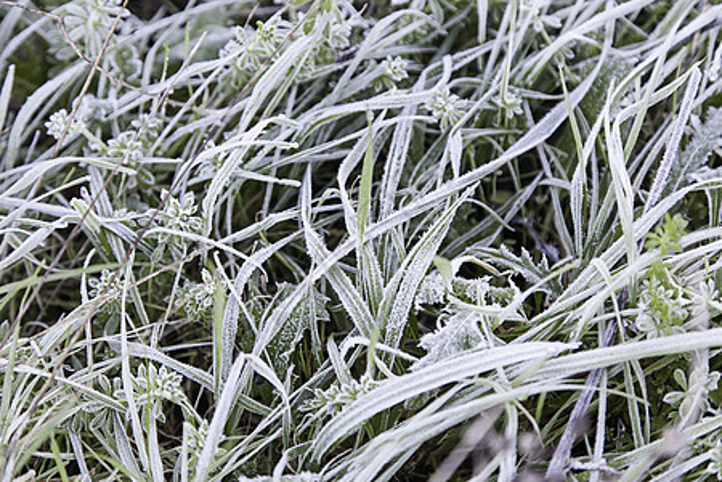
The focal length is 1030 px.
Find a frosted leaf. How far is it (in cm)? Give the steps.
Pixel: (296, 326)
Edges: (275, 370), (313, 290)
Size in pixels = √((313 - 275)² + (370 - 290)²) = 89 px
Actual size ≈ 3.8 cm
Depth = focal length · actual size / size in pixels = 1030 · 3.8 / 89 = 44.0 cm
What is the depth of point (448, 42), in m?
0.550
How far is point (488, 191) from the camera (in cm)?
52.0
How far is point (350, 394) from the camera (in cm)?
40.3
